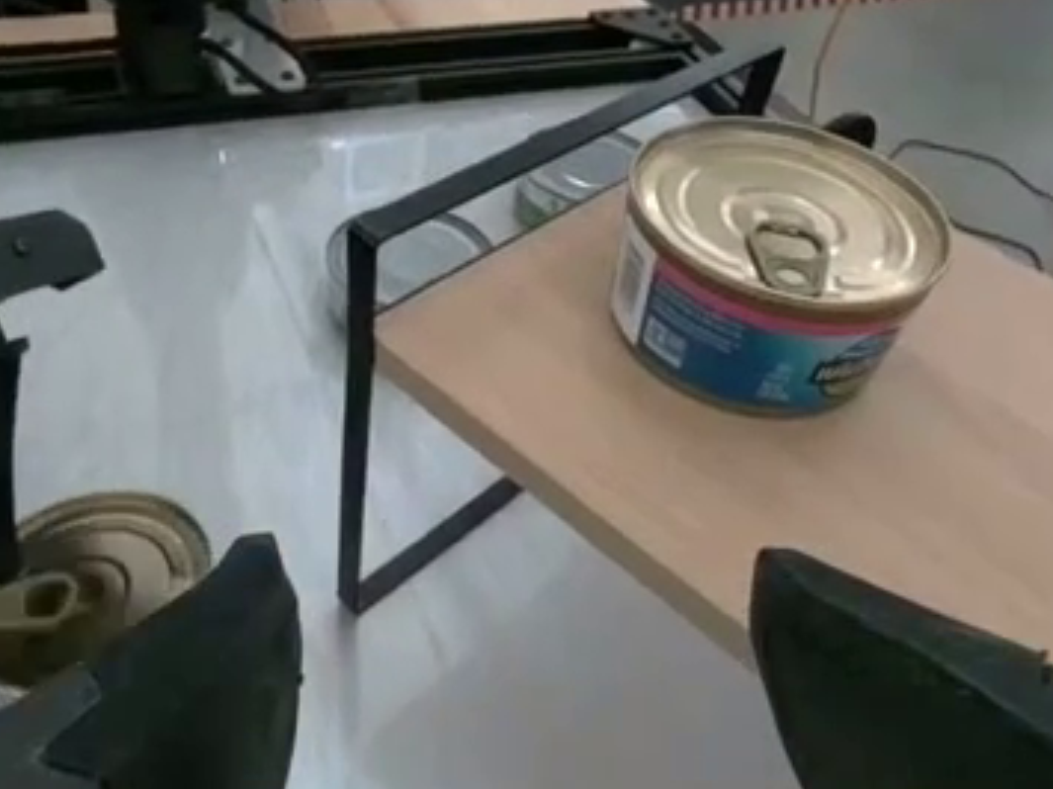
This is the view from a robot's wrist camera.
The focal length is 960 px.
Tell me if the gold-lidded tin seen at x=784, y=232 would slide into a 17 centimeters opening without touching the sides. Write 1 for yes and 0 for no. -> 1
